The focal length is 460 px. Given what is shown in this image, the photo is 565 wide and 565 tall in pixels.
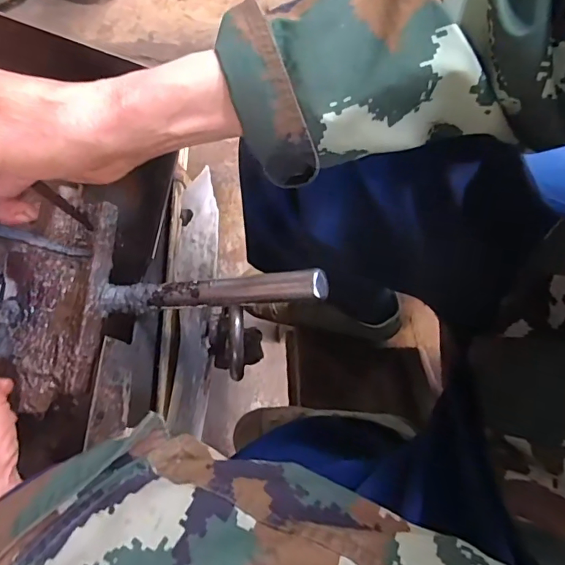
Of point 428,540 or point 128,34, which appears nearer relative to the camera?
point 428,540

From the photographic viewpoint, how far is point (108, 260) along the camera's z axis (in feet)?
1.165

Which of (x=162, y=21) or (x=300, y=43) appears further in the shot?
(x=162, y=21)

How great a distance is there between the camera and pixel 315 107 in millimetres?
242

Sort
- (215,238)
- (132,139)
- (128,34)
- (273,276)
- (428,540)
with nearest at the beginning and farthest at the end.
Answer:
(132,139), (428,540), (273,276), (215,238), (128,34)

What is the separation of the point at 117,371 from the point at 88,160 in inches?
6.93

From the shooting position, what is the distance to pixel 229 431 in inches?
46.92

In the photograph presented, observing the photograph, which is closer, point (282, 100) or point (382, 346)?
point (282, 100)

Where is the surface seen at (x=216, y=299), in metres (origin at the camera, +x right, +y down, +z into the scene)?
(-0.047, 0.009, 0.316)

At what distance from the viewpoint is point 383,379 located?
0.757m

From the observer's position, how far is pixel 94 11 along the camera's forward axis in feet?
4.696

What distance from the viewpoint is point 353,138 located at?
10.34 inches

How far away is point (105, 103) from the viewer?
0.701ft

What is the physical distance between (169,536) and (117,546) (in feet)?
0.078

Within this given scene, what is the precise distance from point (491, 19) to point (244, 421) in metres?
0.609

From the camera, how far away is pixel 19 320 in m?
0.326

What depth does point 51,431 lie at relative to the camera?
17.57 inches

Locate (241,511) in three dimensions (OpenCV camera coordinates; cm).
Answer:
(-2.3, 11.1, 24.8)

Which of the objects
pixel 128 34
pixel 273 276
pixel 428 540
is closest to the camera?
pixel 428 540

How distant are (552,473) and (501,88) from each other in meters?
0.217

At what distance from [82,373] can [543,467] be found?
0.970 ft

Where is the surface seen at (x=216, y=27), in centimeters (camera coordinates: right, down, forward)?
(-23.0, -88.7, 145.9)

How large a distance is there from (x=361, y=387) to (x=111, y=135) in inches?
24.18
